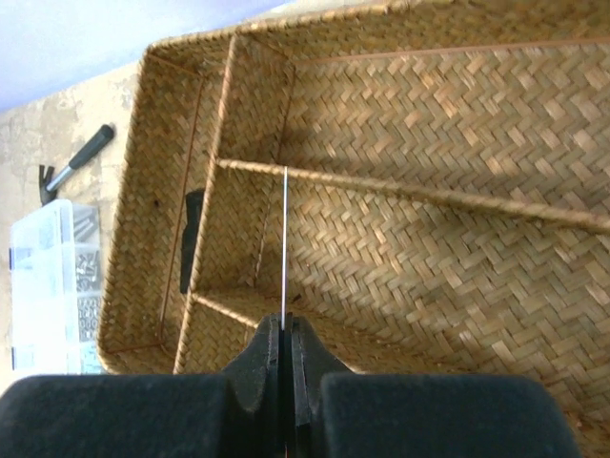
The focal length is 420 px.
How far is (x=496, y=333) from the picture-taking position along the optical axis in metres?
0.210

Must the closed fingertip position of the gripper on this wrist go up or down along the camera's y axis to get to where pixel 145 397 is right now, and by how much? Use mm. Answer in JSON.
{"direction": "up", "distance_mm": 24}

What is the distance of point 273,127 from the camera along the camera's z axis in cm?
28.9

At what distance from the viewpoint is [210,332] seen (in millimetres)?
277

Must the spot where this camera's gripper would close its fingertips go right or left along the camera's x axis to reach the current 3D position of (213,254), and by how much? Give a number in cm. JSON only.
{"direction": "left", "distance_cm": 5.2}

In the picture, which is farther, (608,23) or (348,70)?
(348,70)

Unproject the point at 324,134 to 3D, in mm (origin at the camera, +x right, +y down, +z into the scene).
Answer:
(13, -64, 278)

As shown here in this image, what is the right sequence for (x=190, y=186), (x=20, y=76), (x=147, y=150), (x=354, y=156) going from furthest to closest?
1. (x=20, y=76)
2. (x=190, y=186)
3. (x=147, y=150)
4. (x=354, y=156)

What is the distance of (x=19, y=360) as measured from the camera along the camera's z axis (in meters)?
0.455

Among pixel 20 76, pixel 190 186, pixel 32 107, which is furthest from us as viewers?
pixel 32 107

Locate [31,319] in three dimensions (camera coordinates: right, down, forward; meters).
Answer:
(-0.304, 0.100, 0.445)

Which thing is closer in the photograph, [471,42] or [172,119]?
[471,42]

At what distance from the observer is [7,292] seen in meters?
0.601

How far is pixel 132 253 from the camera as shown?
1.089ft

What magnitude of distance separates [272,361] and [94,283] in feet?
1.314

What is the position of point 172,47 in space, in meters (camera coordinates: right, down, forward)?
(-0.096, -0.132, 0.296)

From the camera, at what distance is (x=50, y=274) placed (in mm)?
423

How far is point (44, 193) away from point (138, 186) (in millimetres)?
274

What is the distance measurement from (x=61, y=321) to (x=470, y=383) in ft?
1.525

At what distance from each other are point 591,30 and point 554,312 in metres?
0.128

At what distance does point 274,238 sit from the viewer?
29.9 cm

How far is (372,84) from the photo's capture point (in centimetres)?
26.0

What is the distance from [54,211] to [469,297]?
40.7 centimetres

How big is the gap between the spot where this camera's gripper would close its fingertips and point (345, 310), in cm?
12.2

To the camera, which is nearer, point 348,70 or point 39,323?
point 348,70

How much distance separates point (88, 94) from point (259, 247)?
340mm

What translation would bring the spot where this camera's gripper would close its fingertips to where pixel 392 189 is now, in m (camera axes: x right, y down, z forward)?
(0.046, -0.055, 0.041)
